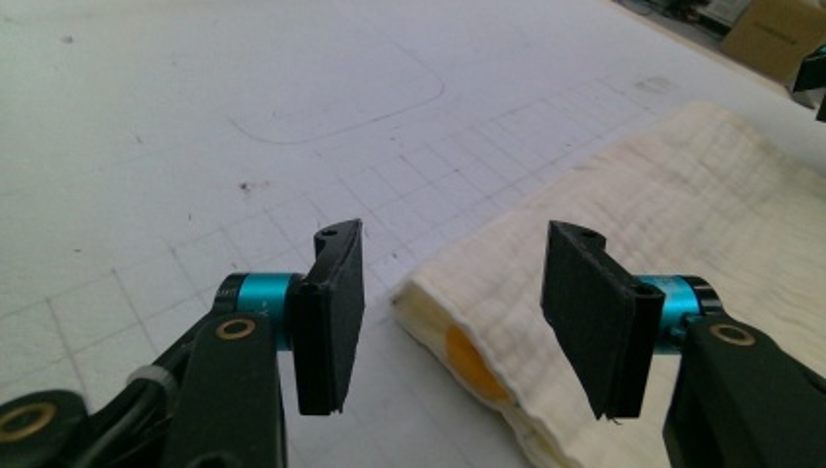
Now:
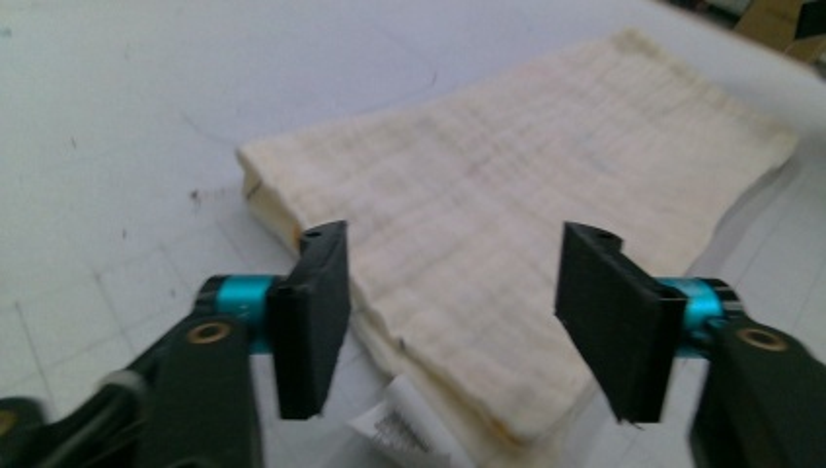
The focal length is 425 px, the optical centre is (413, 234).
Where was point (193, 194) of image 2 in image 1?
[243, 185]
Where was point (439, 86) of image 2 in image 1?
[445, 97]
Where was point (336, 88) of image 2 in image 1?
[356, 96]
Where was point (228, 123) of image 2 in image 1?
[266, 126]
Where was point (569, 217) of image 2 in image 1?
[556, 213]
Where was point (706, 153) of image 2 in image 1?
[676, 162]
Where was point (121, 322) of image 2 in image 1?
[196, 287]
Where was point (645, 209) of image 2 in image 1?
[620, 209]
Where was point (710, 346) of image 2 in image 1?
on the gripper
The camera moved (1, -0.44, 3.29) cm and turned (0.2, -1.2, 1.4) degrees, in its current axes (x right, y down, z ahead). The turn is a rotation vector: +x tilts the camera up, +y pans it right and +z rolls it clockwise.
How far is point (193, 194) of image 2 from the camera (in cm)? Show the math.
Same point in image 1: (243, 185)
Lens distortion: small
Without the rotation = (243, 185) rotated by (-0.2, 1.2, -1.4) degrees = (252, 191)
Disparity in x = 252 - 193 = 59 px
Pixels from centre = 252 - 413 = -161 px
Depth = (focal length × move right - pixels from centre × move ahead) / disparity = (425 × 1 - (-161) × 3.29) / 59 = (425 - (-529.69)) / 59 = 954.69 / 59 = 16.2 cm
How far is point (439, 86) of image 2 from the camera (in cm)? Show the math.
Same point in image 1: (445, 97)
Lens distortion: small
Without the rotation = (445, 97) rotated by (-0.2, 1.2, -1.4) degrees = (451, 98)
Disparity in x = 451 - 439 = 12 px
Pixels from centre = 451 - 413 = 38 px
Depth = (focal length × move right - pixels from centre × move ahead) / disparity = (425 × 1 - 38 × 3.29) / 12 = (425 - 125.02) / 12 = 299.98 / 12 = 25.0 cm
